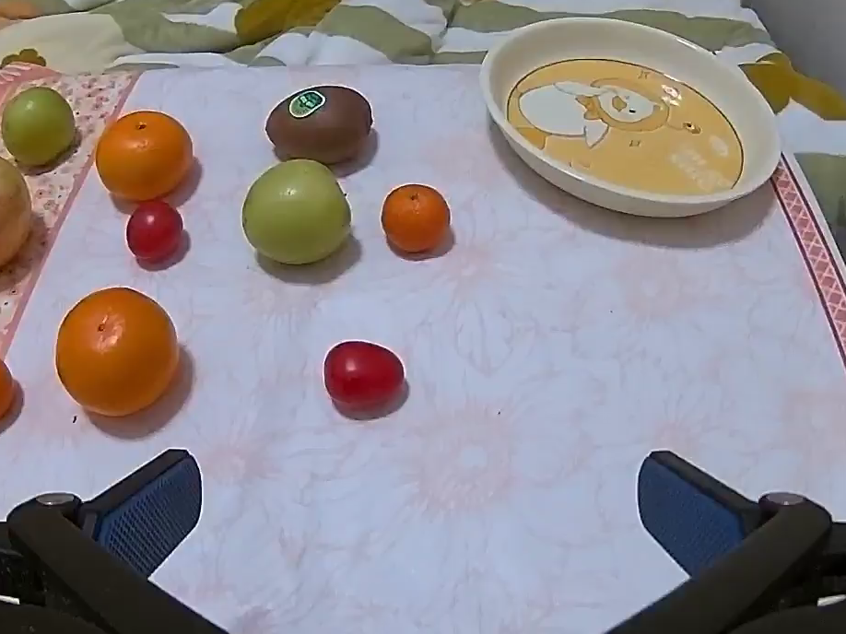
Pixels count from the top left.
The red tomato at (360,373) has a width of thirty-five millimetres.
